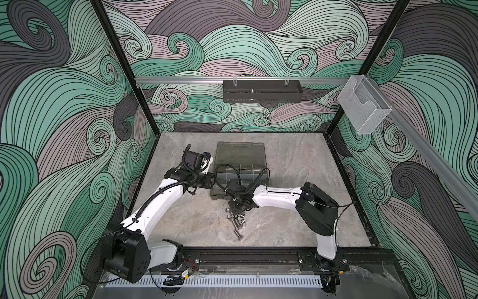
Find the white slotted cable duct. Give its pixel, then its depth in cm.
(309, 281), 70.9 cm
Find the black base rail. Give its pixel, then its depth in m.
(358, 259), 0.754 m
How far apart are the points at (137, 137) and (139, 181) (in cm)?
25.4
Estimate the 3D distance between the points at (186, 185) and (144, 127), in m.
0.718
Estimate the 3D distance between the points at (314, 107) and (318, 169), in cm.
38.8
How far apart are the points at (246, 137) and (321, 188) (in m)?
0.541
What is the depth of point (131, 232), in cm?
42.1
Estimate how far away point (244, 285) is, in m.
0.701
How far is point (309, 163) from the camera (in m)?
1.078
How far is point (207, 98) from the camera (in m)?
1.080
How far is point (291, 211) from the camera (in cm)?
88.9
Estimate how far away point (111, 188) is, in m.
0.830
